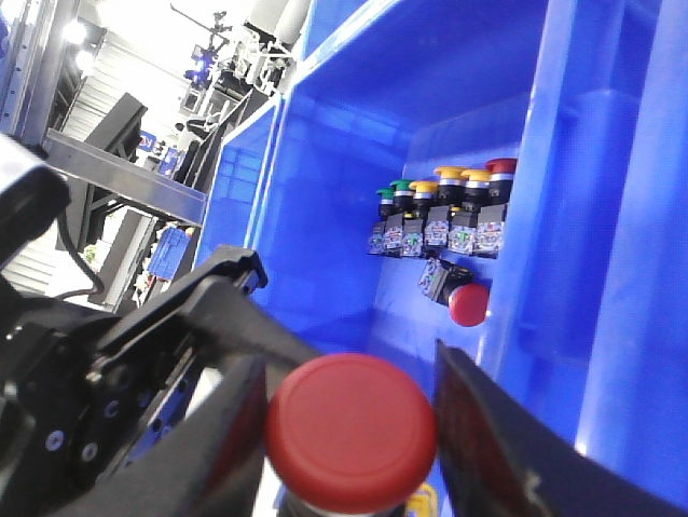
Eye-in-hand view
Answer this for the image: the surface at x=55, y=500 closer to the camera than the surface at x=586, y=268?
yes
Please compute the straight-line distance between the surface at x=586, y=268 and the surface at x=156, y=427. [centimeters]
about 16.2 centimetres
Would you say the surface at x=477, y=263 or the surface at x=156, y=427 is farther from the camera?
the surface at x=477, y=263
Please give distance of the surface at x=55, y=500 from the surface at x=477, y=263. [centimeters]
about 39.3 centimetres
